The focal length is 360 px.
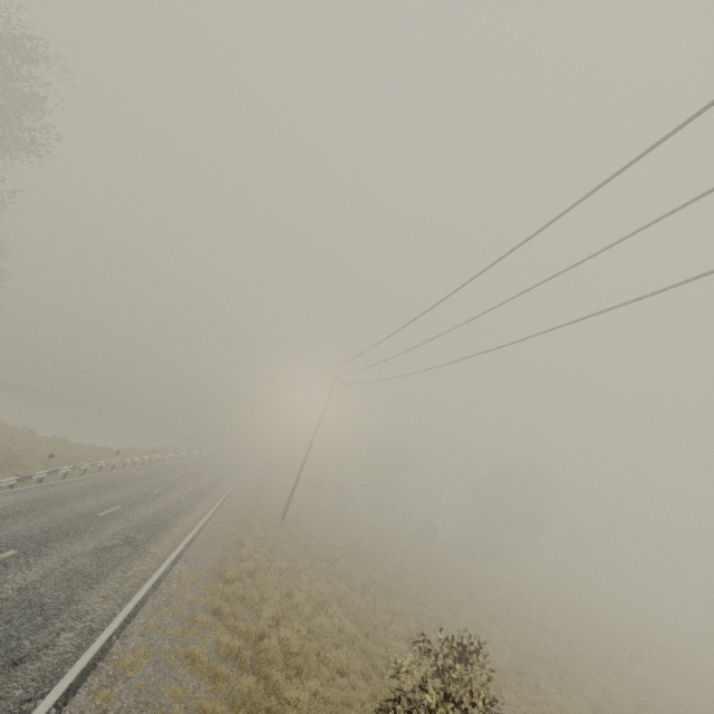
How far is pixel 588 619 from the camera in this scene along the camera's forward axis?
103 ft

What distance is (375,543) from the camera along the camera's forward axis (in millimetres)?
32031

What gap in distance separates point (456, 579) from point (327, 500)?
29.6 metres

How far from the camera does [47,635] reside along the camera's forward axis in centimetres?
744

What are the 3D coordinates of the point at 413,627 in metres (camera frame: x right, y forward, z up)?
(2.25, 14.27, -10.82)

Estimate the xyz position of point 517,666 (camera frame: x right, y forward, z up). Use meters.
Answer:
(6.89, 15.38, -13.33)

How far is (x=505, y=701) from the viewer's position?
11.4 meters

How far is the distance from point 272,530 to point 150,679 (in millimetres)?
15900

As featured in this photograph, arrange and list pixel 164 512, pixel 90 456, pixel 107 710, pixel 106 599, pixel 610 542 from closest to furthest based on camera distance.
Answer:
pixel 107 710 → pixel 106 599 → pixel 164 512 → pixel 90 456 → pixel 610 542

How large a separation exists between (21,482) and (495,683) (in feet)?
69.3

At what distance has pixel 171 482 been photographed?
1053 inches

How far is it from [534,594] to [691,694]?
52.1 feet

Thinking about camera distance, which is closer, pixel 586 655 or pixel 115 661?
pixel 115 661

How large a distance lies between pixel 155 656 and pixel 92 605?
7.30ft

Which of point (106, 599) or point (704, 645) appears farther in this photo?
point (704, 645)

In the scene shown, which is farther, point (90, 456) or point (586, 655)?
point (90, 456)

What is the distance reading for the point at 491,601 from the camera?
82.5 ft

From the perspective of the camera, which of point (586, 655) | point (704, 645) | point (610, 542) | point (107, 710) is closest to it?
point (107, 710)

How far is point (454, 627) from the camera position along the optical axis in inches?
662
